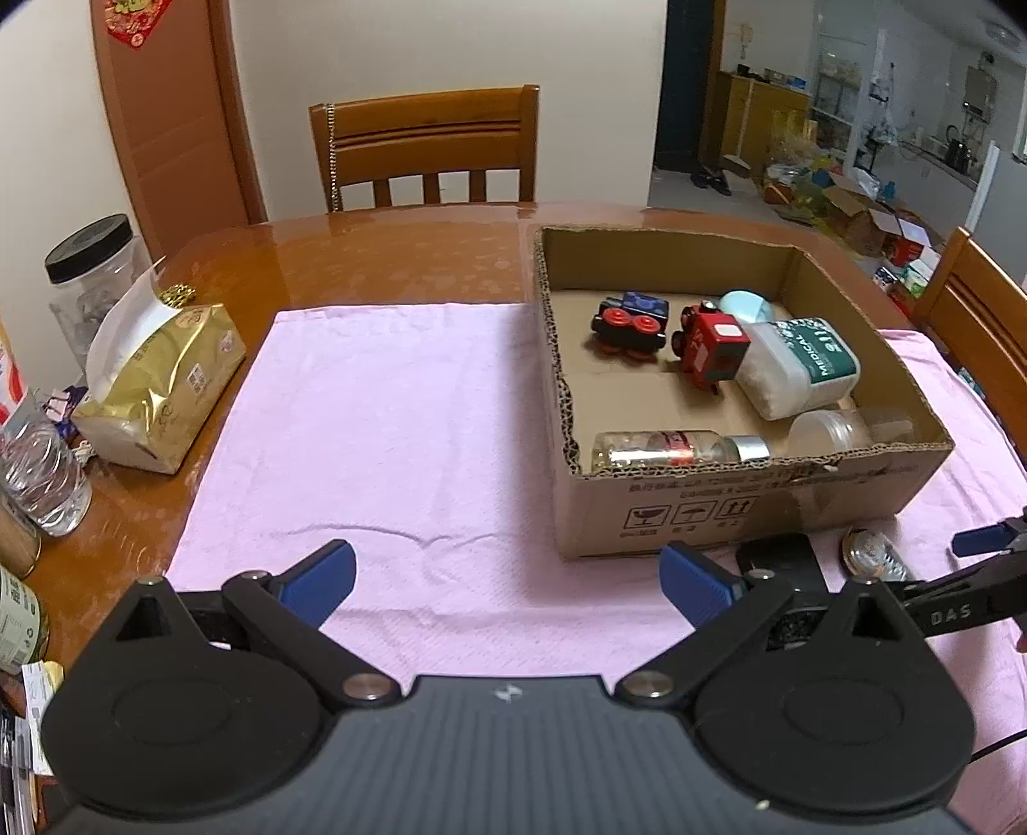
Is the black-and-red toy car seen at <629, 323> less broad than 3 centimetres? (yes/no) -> no
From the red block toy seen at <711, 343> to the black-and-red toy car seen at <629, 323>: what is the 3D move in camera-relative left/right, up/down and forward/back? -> left by 4.2 centimetres, then up by 2.0 centimetres, then forward by 4.4 centimetres
